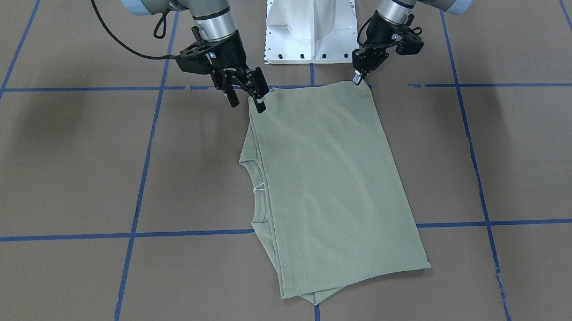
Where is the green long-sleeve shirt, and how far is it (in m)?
(338, 214), 0.846 m
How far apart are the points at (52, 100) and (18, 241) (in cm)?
36.9
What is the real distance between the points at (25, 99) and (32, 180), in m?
0.238
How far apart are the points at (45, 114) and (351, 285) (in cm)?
86.5
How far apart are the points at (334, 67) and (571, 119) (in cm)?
65.9
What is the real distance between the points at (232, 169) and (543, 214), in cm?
74.8
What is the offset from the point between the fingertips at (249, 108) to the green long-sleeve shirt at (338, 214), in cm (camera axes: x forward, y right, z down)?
-1.9, 20.9, 24.6
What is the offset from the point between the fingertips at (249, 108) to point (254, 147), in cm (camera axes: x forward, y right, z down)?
3.8, 0.4, 8.8
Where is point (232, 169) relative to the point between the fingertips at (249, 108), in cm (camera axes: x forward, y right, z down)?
2.3, -4.7, 14.2
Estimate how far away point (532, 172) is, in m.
0.918
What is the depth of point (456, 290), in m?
0.789
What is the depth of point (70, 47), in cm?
101.9
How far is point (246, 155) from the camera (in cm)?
89.4
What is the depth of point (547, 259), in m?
0.826
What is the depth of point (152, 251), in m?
0.799
